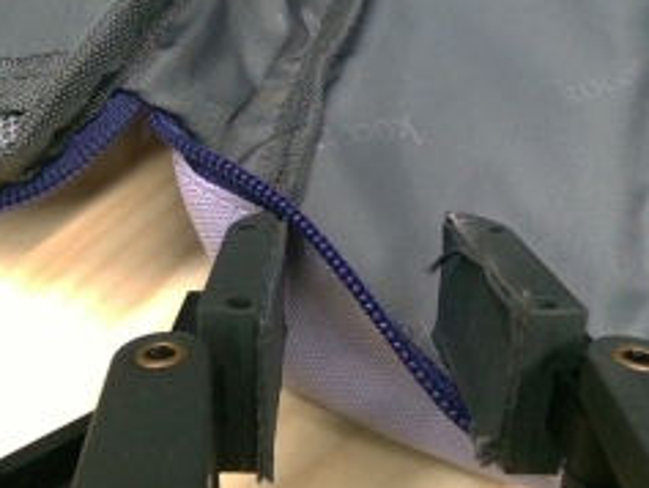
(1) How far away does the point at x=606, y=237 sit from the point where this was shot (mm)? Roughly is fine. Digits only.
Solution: 125
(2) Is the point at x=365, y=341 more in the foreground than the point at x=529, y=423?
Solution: No.
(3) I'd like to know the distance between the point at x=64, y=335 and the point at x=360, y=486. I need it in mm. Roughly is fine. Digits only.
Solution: 66
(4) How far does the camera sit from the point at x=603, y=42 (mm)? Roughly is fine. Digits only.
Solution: 161
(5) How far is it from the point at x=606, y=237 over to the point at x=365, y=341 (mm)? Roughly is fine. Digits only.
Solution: 60
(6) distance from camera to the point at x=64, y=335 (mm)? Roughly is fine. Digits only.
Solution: 120
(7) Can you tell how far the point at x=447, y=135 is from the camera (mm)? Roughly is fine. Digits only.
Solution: 137
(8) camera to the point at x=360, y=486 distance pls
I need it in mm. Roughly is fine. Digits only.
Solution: 113
